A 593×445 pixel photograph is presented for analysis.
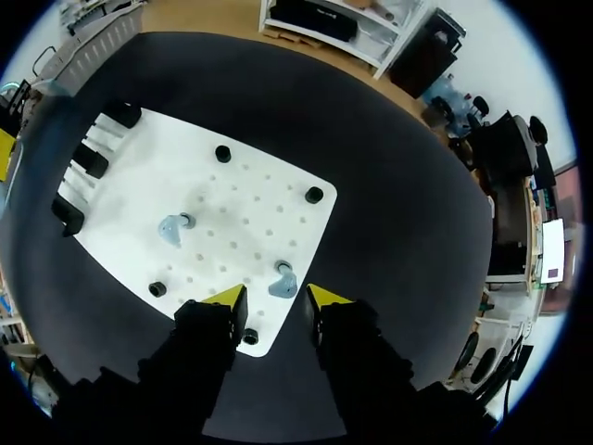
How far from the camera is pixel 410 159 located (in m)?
0.197

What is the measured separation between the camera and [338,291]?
0.156 m

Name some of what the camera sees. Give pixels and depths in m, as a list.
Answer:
- pale blue earbud [283, 281]: 0.116 m
- white board [251, 177]: 0.156 m

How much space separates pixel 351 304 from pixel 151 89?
288mm

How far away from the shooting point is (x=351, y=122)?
0.622 feet

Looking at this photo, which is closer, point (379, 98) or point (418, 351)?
point (418, 351)

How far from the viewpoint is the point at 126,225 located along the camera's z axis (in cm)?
13.0

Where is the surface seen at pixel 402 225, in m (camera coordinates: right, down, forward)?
(0.124, 0.009, 0.178)

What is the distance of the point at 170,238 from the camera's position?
107 mm

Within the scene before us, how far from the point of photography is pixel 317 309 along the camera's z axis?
0.274 ft

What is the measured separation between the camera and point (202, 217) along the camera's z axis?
144mm

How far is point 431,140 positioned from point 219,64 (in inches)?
12.32

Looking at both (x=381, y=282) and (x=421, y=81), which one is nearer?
(x=381, y=282)

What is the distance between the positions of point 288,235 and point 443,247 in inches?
7.98

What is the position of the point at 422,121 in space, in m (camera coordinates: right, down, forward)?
(1.206, -0.822, 1.237)

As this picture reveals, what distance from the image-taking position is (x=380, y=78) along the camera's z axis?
1257mm

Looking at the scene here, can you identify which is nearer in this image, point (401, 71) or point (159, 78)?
point (159, 78)

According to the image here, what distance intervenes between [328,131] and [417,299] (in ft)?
0.684
